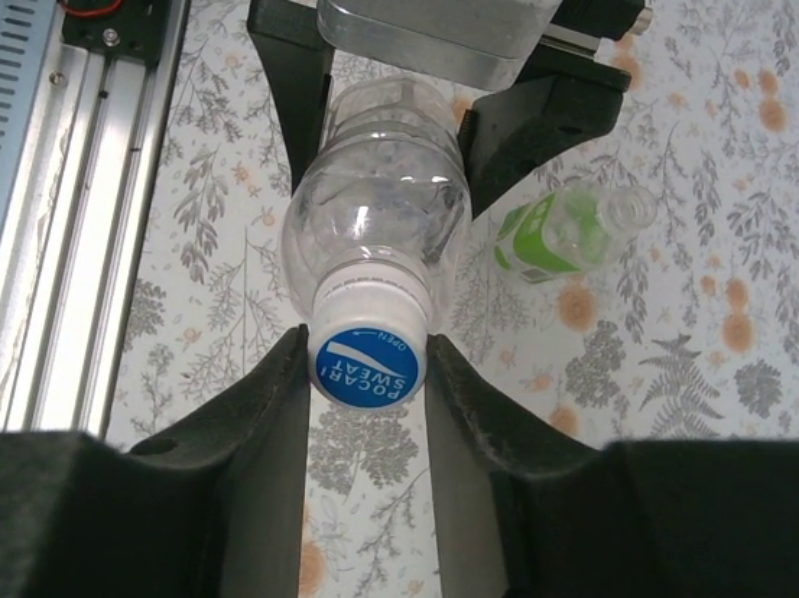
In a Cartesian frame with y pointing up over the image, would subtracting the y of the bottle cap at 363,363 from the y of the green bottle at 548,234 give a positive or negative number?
positive

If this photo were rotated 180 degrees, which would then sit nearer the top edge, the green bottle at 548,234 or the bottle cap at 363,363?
the bottle cap

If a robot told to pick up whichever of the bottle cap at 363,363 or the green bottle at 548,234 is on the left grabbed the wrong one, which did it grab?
the green bottle

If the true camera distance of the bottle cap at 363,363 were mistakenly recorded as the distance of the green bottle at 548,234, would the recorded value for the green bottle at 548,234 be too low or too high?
too low

